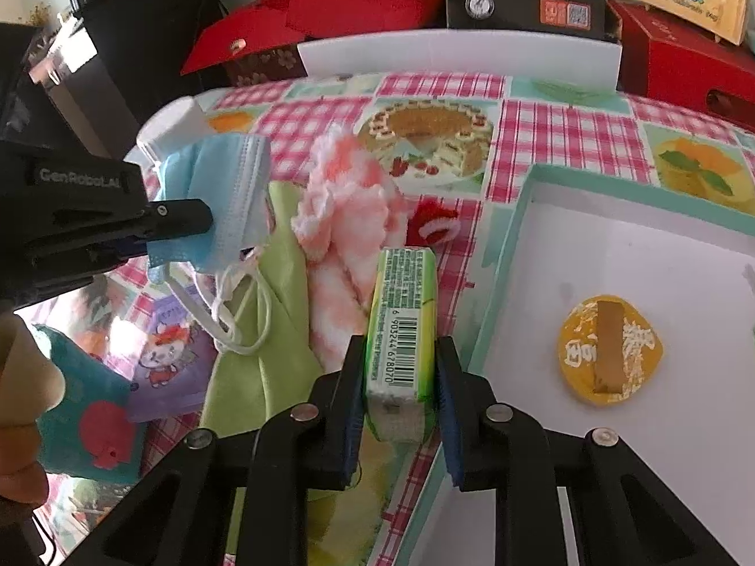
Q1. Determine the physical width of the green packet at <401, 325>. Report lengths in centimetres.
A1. 2.0 cm

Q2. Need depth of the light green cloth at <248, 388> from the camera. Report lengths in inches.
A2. 5.5 in

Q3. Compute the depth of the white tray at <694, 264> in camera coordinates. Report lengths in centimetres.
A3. 15.5 cm

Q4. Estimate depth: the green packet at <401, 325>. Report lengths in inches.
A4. 4.3 in

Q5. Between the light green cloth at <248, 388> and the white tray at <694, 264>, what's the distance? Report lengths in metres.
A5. 0.250 m

